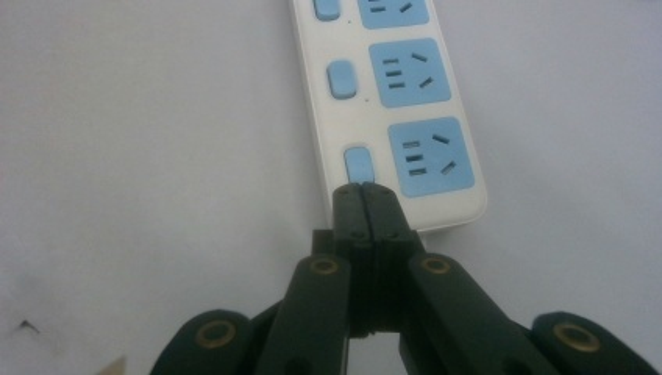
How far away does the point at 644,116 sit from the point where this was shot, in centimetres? Around 19.8 centimetres
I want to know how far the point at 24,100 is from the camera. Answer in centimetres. Around 16.9 centimetres
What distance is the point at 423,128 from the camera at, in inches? Around 6.0 inches
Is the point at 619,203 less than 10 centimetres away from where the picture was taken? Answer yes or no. No
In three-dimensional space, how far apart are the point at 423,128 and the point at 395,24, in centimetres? Around 5.5 centimetres
